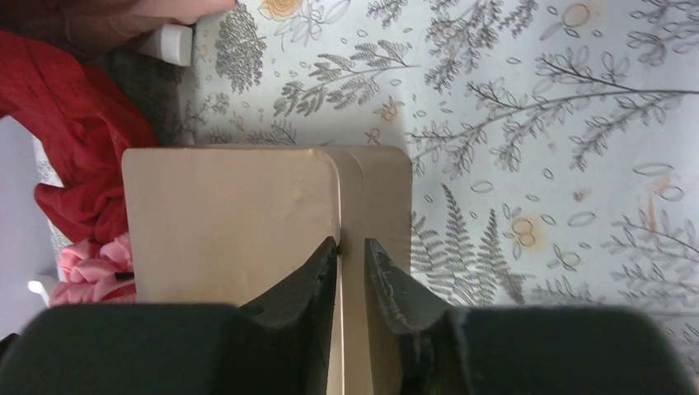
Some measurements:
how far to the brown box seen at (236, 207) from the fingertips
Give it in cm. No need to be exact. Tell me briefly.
I estimate 8 cm.
